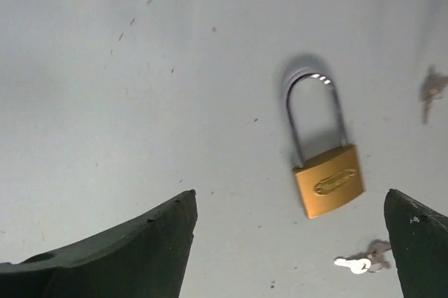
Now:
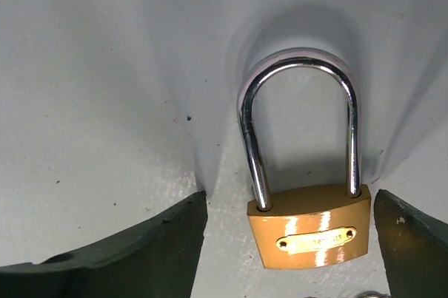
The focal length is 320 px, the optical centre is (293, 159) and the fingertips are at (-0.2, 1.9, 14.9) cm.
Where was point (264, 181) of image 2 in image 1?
[299, 148]
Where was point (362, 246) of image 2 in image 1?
[360, 183]
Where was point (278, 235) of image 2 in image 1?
[312, 183]
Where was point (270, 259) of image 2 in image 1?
[311, 208]
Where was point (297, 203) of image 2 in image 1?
[318, 158]
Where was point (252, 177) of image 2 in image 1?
[294, 146]
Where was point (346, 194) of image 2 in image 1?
[343, 148]
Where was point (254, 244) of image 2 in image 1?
[299, 199]
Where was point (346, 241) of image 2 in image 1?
[350, 180]
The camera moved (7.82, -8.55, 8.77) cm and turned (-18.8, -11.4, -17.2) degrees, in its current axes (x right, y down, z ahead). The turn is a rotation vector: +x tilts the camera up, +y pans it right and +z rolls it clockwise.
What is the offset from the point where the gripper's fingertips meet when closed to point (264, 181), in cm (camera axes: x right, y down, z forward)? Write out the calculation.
Match in image 1: (299, 148)
Lens distortion: small
Corrected for the turn = (299, 148) rotated by (18.8, 11.4, 17.2) degrees = (386, 50)
Disparity in y = 50 - 181 = -131 px
Pixels from centre = 50 - 159 = -109 px
Depth = (focal length × move down - pixels from centre × move ahead) / disparity = (320 × (-8.55) - (-109) × 8.77) / (-131) = (-2736 - (-955.93)) / (-131) = -1780.07 / (-131) = 13.6 cm
Right of the camera = (x - centre x) × depth / focal length = (264 - 293) × 13.6 / 320 = -1.2 cm
Down from the camera = (y - centre y) × depth / focal length = (181 - 159) × 13.6 / 320 = 0.9 cm
From the fingertips = (right, down, depth) - fingertips = (-1.2, 0.9, 13.6) - (-0.2, 1.9, 14.9) = (-1.0, -1.0, -1.3) cm
If I closed now, would that point be between the fingertips? maybe
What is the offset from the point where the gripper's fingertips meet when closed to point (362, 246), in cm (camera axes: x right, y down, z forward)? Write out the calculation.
Match in image 1: (360, 183)
Lens distortion: small
Corrected for the turn = (360, 183) rotated by (18.8, 11.4, 17.2) degrees = (437, 107)
Disparity in y = 107 - 246 = -139 px
Pixels from centre = 107 - 159 = -52 px
Depth = (focal length × move down - pixels from centre × move ahead) / disparity = (320 × (-8.55) - (-52) × 8.77) / (-139) = (-2736 - (-456.04)) / (-139) = -2279.96 / (-139) = 16.4 cm
Right of the camera = (x - centre x) × depth / focal length = (362 - 293) × 16.4 / 320 = 3.5 cm
Down from the camera = (y - centre y) × depth / focal length = (246 - 159) × 16.4 / 320 = 4.5 cm
From the fingertips = (right, down, depth) - fingertips = (3.5, 4.5, 16.4) - (-0.2, 1.9, 14.9) = (3.7, 2.6, 1.5) cm
If I closed now, would that point be between the fingertips? no
